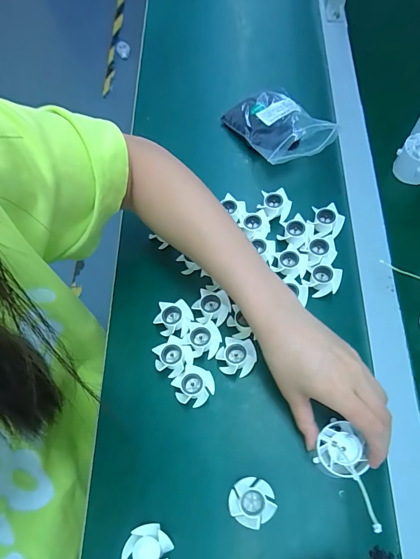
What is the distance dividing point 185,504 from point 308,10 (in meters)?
0.778

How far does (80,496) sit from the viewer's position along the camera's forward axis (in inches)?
12.68

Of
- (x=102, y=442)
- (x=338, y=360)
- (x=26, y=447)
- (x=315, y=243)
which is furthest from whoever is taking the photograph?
(x=315, y=243)

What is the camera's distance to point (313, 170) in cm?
49.6

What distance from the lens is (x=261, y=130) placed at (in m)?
0.483

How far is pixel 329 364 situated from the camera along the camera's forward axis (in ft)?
0.838

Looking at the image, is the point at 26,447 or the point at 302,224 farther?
the point at 302,224

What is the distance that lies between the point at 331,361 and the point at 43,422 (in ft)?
0.923

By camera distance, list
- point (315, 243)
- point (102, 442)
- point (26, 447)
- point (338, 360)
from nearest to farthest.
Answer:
point (338, 360), point (26, 447), point (102, 442), point (315, 243)

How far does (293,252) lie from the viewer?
1.316 feet

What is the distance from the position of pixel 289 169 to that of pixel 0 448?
47.4cm

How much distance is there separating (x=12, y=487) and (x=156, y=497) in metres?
0.128

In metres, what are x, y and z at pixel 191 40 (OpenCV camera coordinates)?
(-0.028, -0.441, 0.783)

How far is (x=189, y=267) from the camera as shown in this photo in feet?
1.377

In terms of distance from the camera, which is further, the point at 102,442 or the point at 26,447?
the point at 102,442

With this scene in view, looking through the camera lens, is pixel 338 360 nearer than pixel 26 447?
Yes

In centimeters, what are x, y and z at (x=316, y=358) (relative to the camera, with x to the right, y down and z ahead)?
(8.8, 6.7, 25.9)

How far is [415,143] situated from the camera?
1.504 ft

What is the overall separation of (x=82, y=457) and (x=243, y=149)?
1.512 ft

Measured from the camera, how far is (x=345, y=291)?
0.425m

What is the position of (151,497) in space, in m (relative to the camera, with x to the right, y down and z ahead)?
(-0.060, 0.220, 0.297)

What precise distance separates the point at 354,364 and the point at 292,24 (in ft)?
2.056

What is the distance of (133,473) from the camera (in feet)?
1.021
